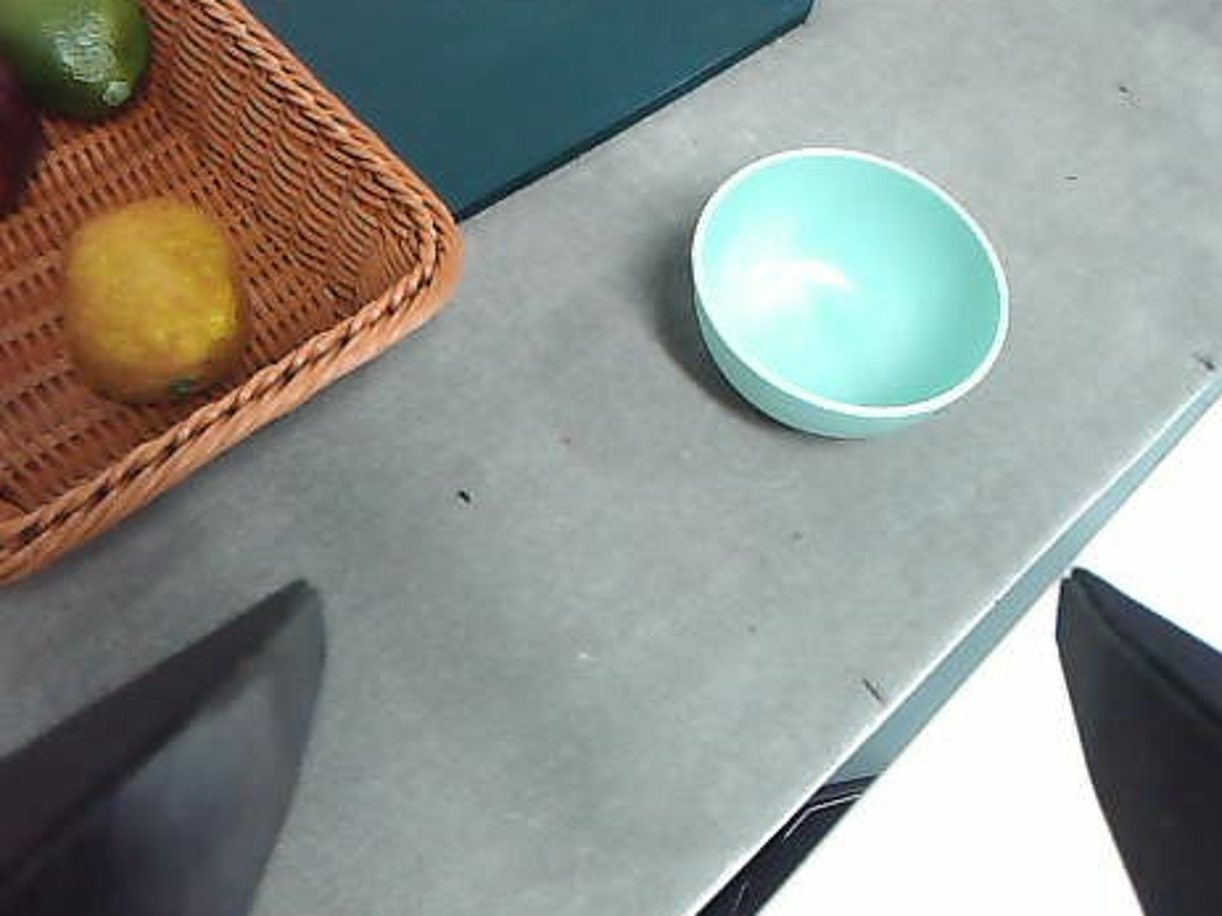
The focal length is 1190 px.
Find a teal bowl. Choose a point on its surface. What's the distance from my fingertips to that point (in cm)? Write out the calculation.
Where the fingertips would meet: at (704, 608), depth: about 12.3 cm
Teal bowl: at (853, 289), depth: about 49.7 cm
Ahead = object depth - fingertip depth = 49.7 - 12.3 = 37.4 cm
Right of the fingertips: about 6.5 cm
Down from the fingertips: about -4.3 cm
Total distance = sqrt(ahead^2 + right^2 + down^2) = sqrt(37.4^2 + 6.5^2 + (-4.3)^2) = 38.2 cm
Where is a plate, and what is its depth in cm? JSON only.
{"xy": [523, 3], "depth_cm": 56.3}
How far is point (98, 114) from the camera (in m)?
0.457
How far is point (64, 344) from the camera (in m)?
0.422
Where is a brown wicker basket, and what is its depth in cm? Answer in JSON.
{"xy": [336, 135], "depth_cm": 42.2}
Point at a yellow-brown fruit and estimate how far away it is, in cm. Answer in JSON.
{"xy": [56, 25], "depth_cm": 43.4}
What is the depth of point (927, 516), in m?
0.457
